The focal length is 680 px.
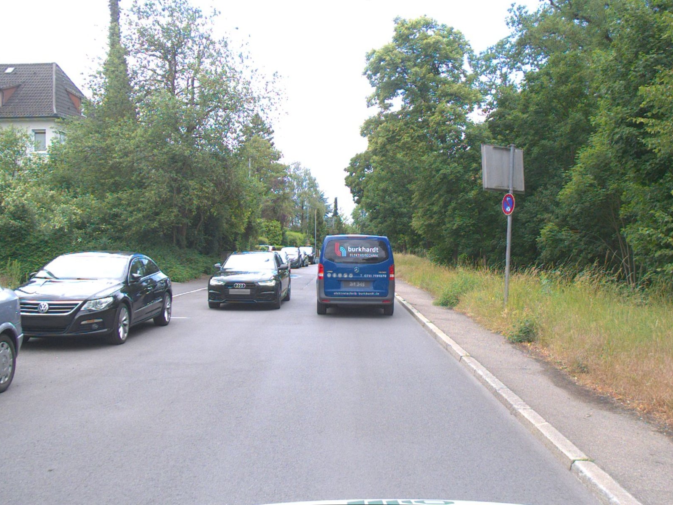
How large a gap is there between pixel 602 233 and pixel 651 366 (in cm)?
2651

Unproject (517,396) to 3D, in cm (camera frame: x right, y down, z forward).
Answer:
(185, 140, 689)

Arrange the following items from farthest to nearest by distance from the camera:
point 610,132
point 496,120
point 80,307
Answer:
point 496,120 → point 610,132 → point 80,307

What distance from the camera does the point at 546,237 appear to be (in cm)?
2985

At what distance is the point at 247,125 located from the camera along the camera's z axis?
35259mm

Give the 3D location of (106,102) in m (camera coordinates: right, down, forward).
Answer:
(-10.87, -6.77, 32.57)

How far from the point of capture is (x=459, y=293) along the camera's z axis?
1834 cm

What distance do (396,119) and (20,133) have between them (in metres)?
24.0

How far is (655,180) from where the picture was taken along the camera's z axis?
20050 millimetres

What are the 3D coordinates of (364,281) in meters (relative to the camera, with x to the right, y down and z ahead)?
(0.62, 0.63, 15.24)

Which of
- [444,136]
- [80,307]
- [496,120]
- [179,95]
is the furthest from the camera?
[496,120]

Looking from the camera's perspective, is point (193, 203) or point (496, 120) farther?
point (496, 120)

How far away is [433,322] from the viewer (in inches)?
553

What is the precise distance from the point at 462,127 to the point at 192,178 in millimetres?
14426

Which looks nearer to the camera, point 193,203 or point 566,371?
point 566,371

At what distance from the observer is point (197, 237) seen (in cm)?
3520

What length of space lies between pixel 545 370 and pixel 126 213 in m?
24.2

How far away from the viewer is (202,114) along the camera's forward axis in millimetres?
30254

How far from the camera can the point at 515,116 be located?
35.9 meters

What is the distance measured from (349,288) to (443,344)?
4.23 meters

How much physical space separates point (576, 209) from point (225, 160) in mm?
16912

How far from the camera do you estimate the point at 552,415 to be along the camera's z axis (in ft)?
20.0

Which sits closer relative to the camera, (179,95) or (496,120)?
(179,95)
